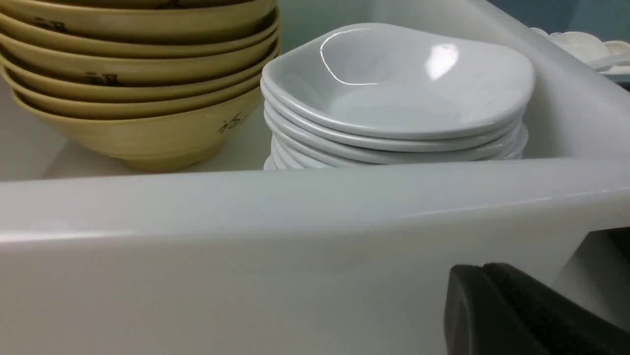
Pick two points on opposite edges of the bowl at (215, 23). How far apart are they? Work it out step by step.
True span ≈ 14.6 cm
Edges: (25, 22), (261, 22)
Apparent span = 261 - 25 = 236 px
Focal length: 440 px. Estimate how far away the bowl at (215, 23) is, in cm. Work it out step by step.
Depth = focal length · true span / apparent span = 440 · 14.6 / 236 = 27.2 cm
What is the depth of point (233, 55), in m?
0.307
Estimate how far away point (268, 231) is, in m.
0.128
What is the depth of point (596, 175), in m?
0.150
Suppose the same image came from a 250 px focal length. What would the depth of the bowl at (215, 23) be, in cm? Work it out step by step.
Depth = focal length · true span / apparent span = 250 · 14.6 / 236 = 15.5 cm
